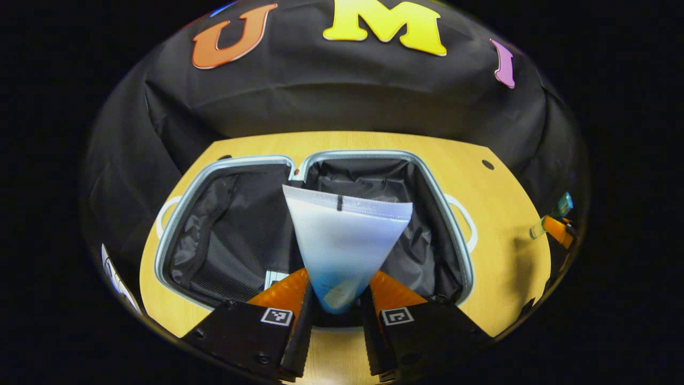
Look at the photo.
How long would a straight line from the point at (439, 283) to the frosted tube at (344, 240) be? Use a full sentence.
A string stretched from the point at (439, 283) to the frosted tube at (344, 240) would measure 20.9 centimetres.
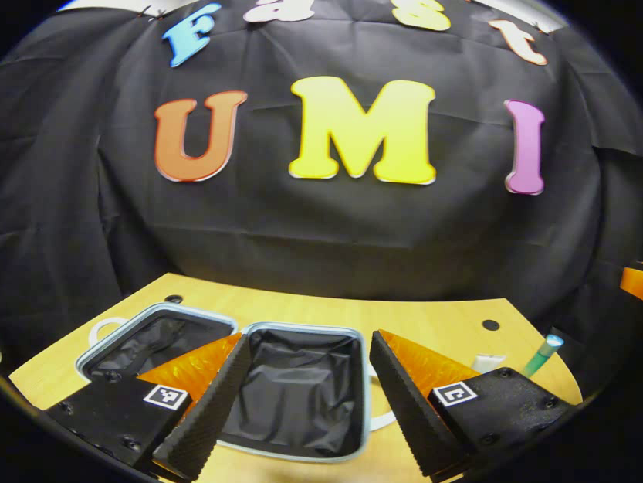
How long would a straight line from the wooden table at (439, 321) to the suitcase at (299, 389) be? Use a full sentence.
A string stretched from the wooden table at (439, 321) to the suitcase at (299, 389) would measure 37.7 centimetres.
